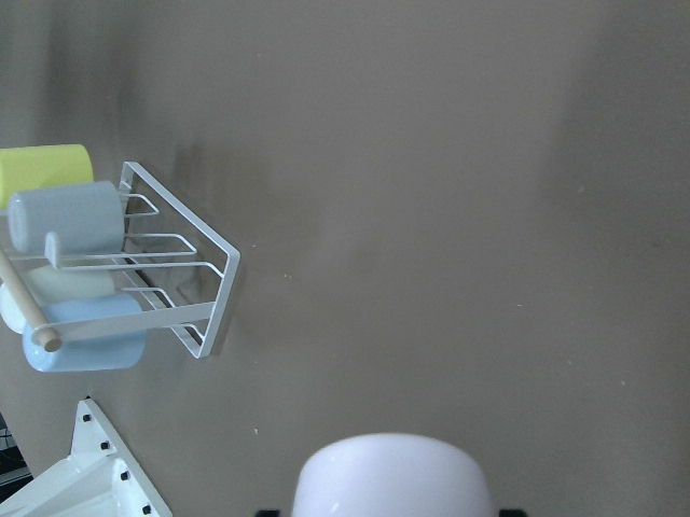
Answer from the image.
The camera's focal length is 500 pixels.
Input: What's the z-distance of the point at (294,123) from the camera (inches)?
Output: Around 17.1 in.
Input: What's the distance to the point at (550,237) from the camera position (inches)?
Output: Estimated at 11.9 in.
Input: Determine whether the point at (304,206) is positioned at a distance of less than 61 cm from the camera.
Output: Yes.
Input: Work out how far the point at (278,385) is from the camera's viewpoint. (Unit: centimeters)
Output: Around 47.2 cm.
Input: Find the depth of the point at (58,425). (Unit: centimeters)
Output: That's 84.3 cm.
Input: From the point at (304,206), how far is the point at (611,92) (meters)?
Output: Somewhere around 0.247 m.
